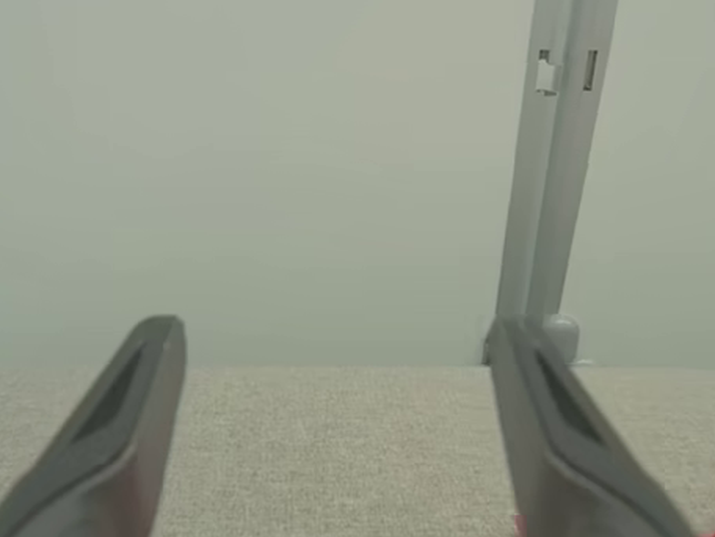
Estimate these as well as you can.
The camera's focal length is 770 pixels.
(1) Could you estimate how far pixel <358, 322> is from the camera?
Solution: Pixel <358, 322> lies at roughly 0.755 m from the camera.
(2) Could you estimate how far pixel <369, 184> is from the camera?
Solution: Pixel <369, 184> lies at roughly 0.699 m from the camera.
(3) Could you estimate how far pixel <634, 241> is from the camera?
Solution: Pixel <634, 241> lies at roughly 0.755 m from the camera.
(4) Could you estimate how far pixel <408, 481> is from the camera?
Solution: Pixel <408, 481> lies at roughly 0.343 m from the camera.
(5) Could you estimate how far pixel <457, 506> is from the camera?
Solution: Pixel <457, 506> lies at roughly 0.328 m from the camera.
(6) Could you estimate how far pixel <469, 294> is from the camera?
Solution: Pixel <469, 294> lies at roughly 0.753 m from the camera.
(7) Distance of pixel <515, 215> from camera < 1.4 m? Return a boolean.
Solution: true
